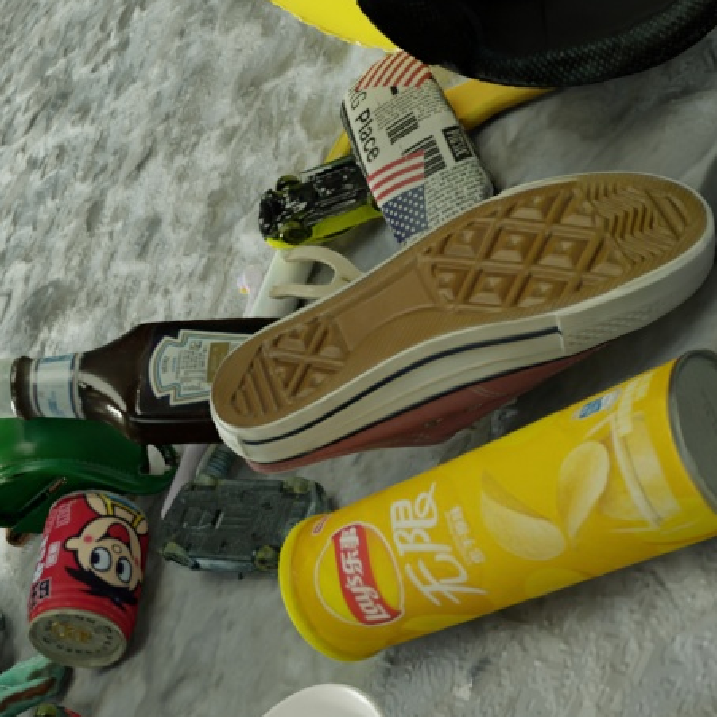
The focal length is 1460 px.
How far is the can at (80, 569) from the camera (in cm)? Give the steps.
Endpoints: (107, 493), (68, 666)
True size ≈ 10.9 cm
Size in the image = √((107 − 68)² + (666 − 493)²) = 177 px
Distance from the camera = focal length × true size ÷ size in the image = 1460 × 10.9 ÷ 177 = 89.9 cm
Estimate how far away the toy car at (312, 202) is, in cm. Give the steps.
Endpoints: (258, 225), (368, 187)
True size ≈ 7.3 cm
Size in the image = √((368 − 258)² + (225 − 187)²) = 116 px
Distance from the camera = focal length × true size ÷ size in the image = 1460 × 7.3 ÷ 116 = 91.9 cm
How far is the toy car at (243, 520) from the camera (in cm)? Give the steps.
Endpoints: (166, 510), (329, 510)
True size ≈ 9.1 cm
Size in the image = 329 − 166 = 163 px
Distance from the camera = focal length × true size ÷ size in the image = 1460 × 9.1 ÷ 163 = 81.5 cm
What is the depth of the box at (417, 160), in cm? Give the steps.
Endpoints: (367, 70), (449, 220)
True size ≈ 10.0 cm
Size in the image = √((449 − 367)² + (220 − 70)²) = 171 px
Distance from the camera = focal length × true size ÷ size in the image = 1460 × 10.0 ÷ 171 = 85.4 cm
